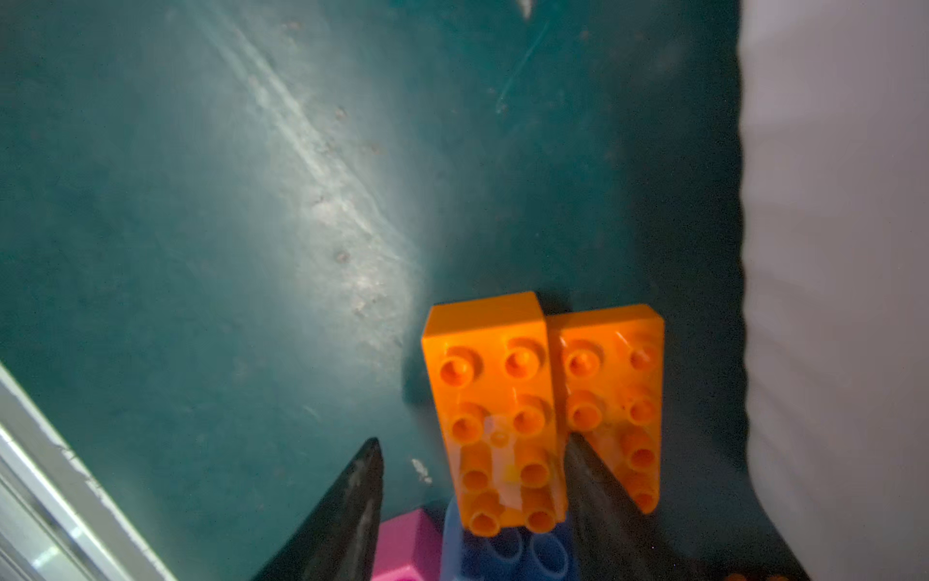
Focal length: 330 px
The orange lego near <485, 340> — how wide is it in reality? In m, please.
About 0.031 m.
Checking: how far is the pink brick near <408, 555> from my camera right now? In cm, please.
About 11.2 cm.
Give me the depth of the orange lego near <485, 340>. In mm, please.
About 84 mm.
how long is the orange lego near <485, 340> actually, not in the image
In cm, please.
About 6.6 cm.
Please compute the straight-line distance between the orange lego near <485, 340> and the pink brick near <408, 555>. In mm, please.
About 84 mm.
